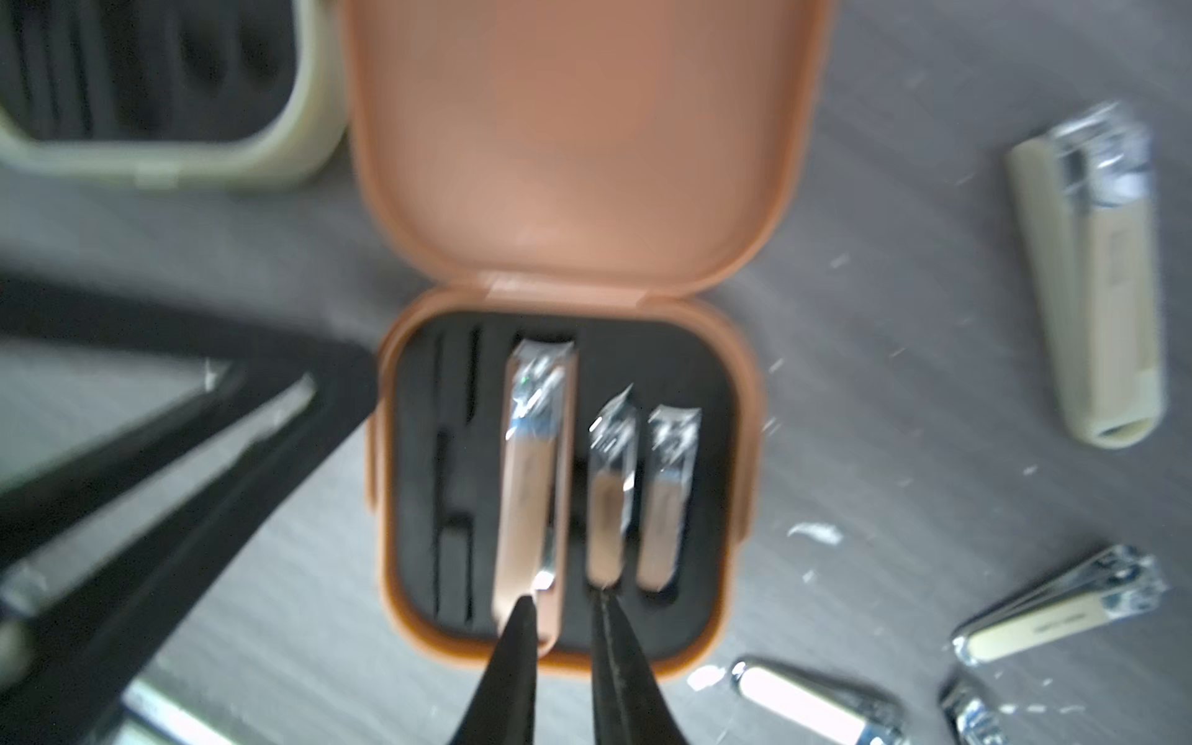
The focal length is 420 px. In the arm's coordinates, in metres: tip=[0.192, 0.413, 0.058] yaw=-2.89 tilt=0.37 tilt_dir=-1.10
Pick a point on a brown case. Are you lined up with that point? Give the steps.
Brown case: pixel (577, 143)
Going straight down, the gripper lands at: (592, 547)
Offset right in the image ~ -0.003 m
Offset up in the image ~ 0.100 m
Image right, in the arm's axes = (cos(yaw), sin(yaw)) = (cos(-2.89), sin(-2.89)) = (-0.969, -0.249)
Image up, in the arm's axes = (-sin(yaw), cos(yaw)) = (0.249, -0.969)
Move = offset right * image right + offset up * image up = -0.003 * (-0.969, -0.249) + 0.100 * (0.249, -0.969) = (0.028, -0.096) m
Goal = tip + move = (0.192, 0.413) + (0.028, -0.096) = (0.220, 0.317) m
Distance to move = sqrt(0.028**2 + (-0.096)**2) = 0.100 m
Lined up (within 0.02 m)? 0.100 >= 0.02, so no
